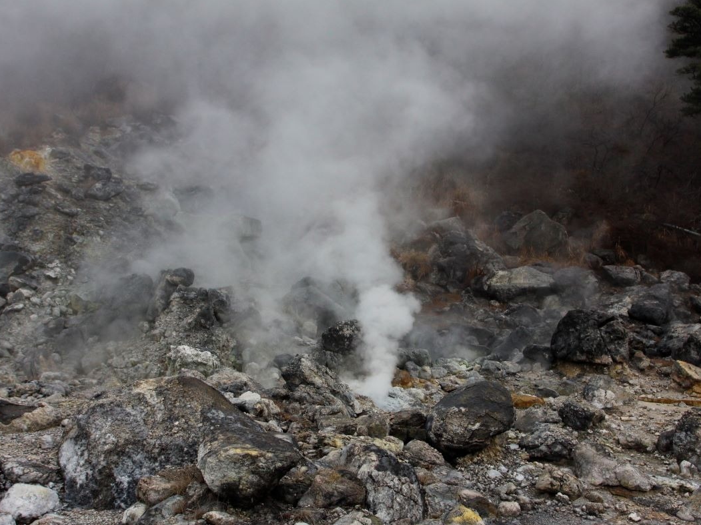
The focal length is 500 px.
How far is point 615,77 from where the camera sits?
19290mm

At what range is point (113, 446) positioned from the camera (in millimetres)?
3487

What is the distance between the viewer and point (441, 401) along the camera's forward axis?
4762mm

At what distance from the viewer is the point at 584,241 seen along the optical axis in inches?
547

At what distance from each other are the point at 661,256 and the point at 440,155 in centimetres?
751

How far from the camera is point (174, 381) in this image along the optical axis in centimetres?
402

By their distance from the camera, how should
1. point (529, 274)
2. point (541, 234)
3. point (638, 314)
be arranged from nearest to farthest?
point (638, 314), point (529, 274), point (541, 234)

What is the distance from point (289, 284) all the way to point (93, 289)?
136 inches

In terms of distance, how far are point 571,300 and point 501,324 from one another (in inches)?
81.9

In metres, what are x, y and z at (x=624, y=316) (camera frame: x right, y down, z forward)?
(5.58, 1.09, 10.08)

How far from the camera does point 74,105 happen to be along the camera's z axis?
48.8 ft

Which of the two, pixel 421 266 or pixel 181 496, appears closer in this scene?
pixel 181 496

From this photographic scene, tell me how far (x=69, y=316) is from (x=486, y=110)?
1591 centimetres

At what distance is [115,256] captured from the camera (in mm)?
10051

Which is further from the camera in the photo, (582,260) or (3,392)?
(582,260)

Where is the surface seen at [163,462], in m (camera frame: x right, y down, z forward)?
(-1.28, 1.37, 3.47)

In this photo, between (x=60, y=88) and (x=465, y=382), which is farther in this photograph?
(x=60, y=88)

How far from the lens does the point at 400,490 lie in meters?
3.26

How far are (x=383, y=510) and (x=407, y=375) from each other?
4.31 meters

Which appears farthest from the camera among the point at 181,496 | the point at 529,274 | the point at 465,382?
the point at 529,274

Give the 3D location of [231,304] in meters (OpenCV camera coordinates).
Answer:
(-1.92, 0.68, 8.14)

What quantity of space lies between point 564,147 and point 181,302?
14948 mm

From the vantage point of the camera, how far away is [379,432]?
4.57 metres
